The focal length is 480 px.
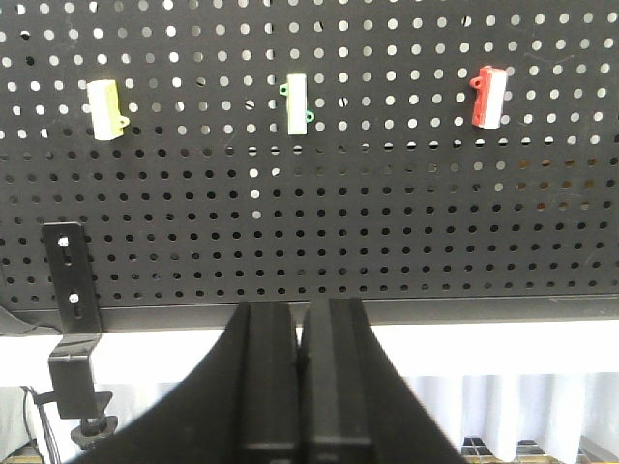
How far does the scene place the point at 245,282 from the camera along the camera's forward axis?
0.364 meters

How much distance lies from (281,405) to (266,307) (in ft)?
0.103

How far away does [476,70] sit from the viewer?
0.316m

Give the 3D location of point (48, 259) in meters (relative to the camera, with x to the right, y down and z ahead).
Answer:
(-0.184, 0.036, 0.354)

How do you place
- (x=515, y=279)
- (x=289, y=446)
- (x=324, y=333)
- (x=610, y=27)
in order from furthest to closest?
(x=515, y=279) > (x=610, y=27) > (x=324, y=333) > (x=289, y=446)

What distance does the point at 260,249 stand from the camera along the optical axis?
0.355 metres

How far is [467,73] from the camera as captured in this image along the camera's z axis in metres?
0.317

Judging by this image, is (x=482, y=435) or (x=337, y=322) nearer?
(x=337, y=322)

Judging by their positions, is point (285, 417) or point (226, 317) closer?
point (285, 417)

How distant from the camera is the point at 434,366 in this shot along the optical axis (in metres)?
0.352

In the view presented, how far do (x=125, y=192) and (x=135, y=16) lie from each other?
0.387 feet

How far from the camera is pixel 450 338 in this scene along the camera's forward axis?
14.45 inches

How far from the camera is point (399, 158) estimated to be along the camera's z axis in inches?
13.13

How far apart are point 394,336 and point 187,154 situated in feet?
0.680

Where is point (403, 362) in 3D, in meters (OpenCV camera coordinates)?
(0.077, 0.112, 0.354)

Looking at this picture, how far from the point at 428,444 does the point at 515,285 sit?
0.334 meters

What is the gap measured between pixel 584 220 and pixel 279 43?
251 millimetres

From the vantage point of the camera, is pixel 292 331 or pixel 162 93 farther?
pixel 162 93

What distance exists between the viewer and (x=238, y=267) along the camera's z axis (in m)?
0.360

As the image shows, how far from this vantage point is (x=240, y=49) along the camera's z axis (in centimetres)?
31.1

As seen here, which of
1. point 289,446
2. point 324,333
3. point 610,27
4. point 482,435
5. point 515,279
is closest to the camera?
point 289,446

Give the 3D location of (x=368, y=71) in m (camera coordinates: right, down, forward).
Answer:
(0.045, -0.092, 0.316)
